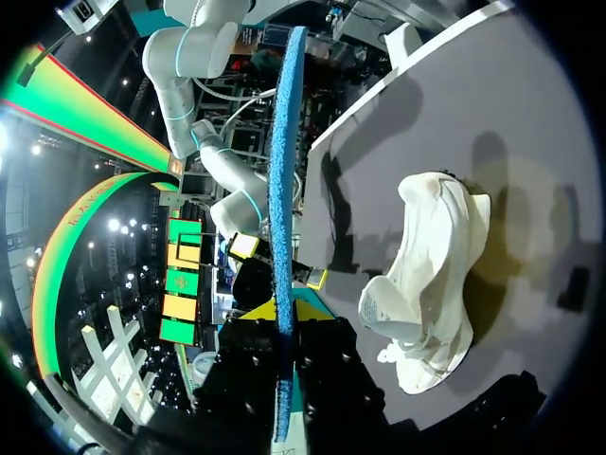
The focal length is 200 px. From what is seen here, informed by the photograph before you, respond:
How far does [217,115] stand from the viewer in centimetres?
200.6

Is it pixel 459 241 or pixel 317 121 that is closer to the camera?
pixel 459 241

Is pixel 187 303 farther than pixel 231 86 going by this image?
Yes

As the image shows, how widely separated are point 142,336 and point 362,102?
296.77 inches

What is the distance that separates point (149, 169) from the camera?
4122 millimetres

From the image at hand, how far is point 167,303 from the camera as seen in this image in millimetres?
5181

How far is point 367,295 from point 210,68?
0.44 metres

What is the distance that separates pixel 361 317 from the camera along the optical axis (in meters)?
0.16

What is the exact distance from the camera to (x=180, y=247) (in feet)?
7.41

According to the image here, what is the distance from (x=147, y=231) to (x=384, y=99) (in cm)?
657.8

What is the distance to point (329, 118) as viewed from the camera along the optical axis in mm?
2641

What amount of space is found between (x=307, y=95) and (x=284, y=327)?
3122mm

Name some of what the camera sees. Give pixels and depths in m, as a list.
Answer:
- thin blue strip (282, 190): 0.065 m

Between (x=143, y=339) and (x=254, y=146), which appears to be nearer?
(x=254, y=146)

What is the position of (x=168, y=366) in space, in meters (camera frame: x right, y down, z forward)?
(-4.598, 4.978, 4.742)

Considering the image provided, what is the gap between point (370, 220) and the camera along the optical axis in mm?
429

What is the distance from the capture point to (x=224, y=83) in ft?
6.45

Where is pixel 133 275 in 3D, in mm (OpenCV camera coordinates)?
(-4853, 1439, 4397)
